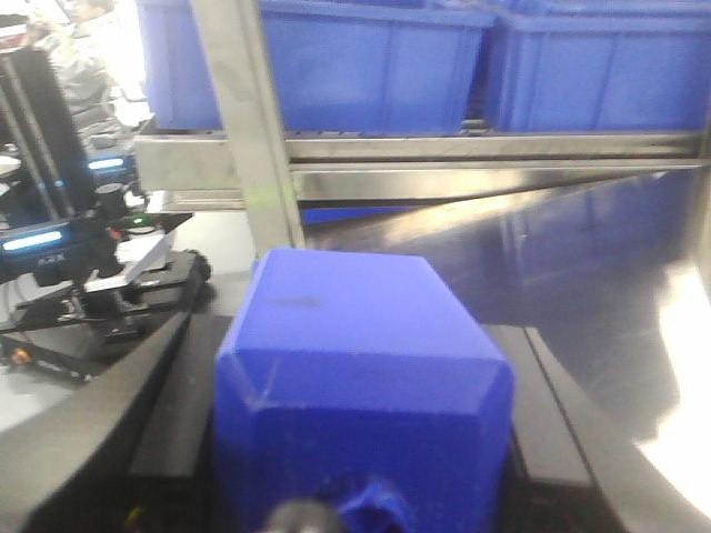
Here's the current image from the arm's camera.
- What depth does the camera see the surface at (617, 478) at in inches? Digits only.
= 2.8
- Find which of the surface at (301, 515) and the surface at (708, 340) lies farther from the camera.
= surface at (708, 340)
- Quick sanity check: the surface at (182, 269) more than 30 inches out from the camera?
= yes
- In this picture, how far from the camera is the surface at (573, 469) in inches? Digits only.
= 2.9
